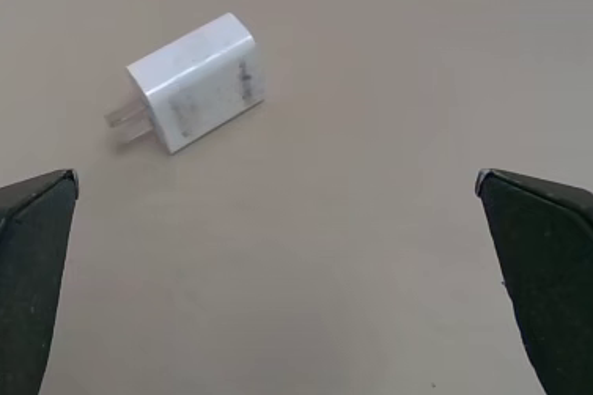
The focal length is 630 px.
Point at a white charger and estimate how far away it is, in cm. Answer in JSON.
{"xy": [194, 84], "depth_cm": 21.6}
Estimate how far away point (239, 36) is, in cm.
21.6
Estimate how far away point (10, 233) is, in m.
0.073
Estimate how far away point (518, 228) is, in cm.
9.1
